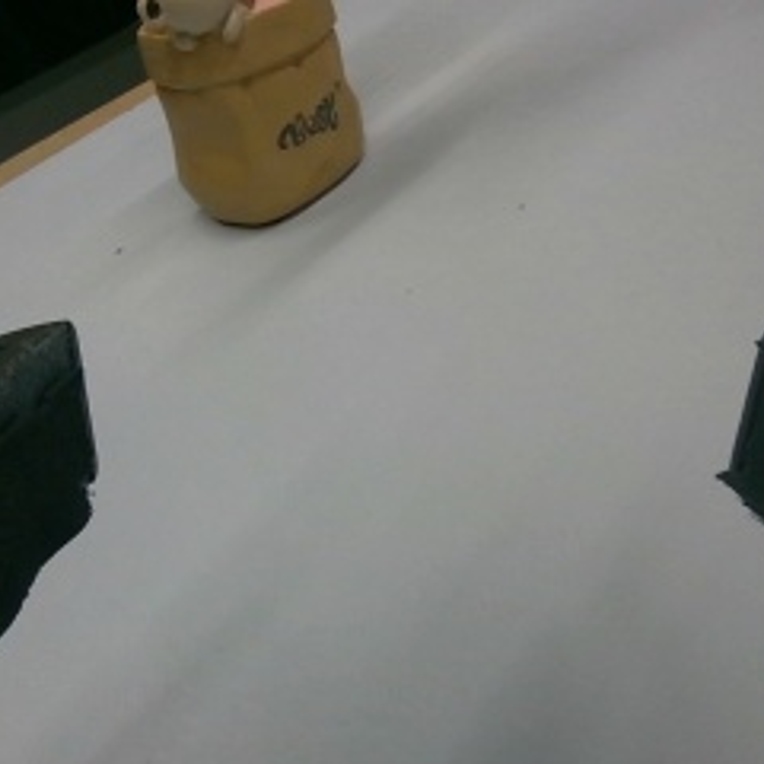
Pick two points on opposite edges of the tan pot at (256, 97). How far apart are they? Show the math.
Real size ≈ 7.5 cm
Edges: (173, 135), (348, 88)
Size in the image = √((348 − 173)² + (135 − 88)²) = 181 px
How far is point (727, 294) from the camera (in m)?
0.202
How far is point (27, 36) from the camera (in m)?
1.577
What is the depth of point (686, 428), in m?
0.173
